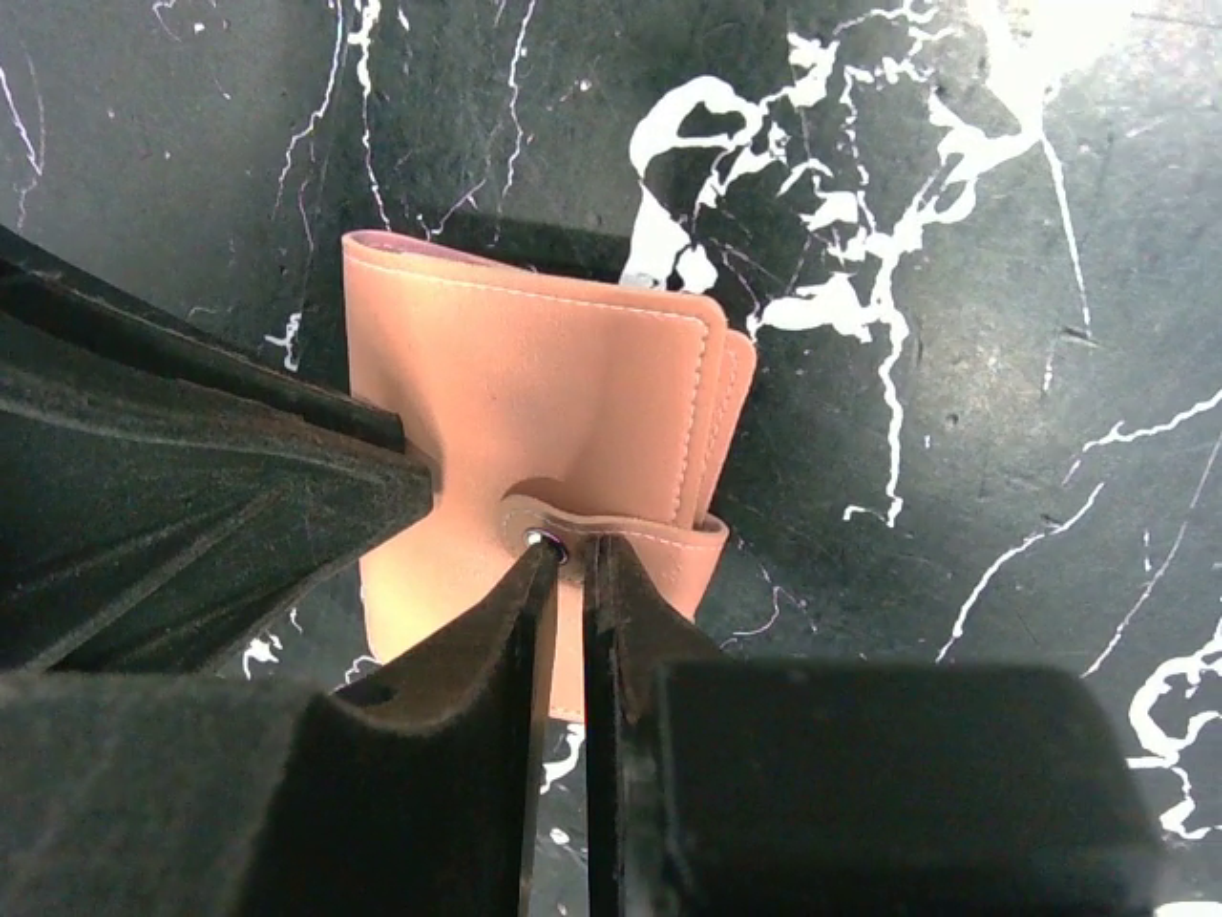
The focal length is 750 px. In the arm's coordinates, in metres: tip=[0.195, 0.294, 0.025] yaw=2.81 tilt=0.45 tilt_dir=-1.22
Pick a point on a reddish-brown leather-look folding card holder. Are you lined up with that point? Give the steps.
Reddish-brown leather-look folding card holder: pixel (569, 409)
Where the gripper would land: (574, 543)
Gap right in the image ≈ -0.002 m
Gap up in the image ≈ 0.029 m
Image right, in the arm's axes = (cos(yaw), sin(yaw)) = (cos(2.81), sin(2.81)) = (-0.946, 0.326)
Image up, in the arm's axes = (-sin(yaw), cos(yaw)) = (-0.326, -0.946)
Move = gap right × image right + gap up × image up = -0.002 × (-0.946, 0.326) + 0.029 × (-0.326, -0.946) = (-0.008, -0.028) m
Goal = tip + move = (0.195, 0.294) + (-0.008, -0.028) = (0.187, 0.266) m
Distance to move = √((-0.008)² + (-0.028)²) = 0.029 m
Lined up (within 0.02 m)? 0.029 ≥ 0.02, so no
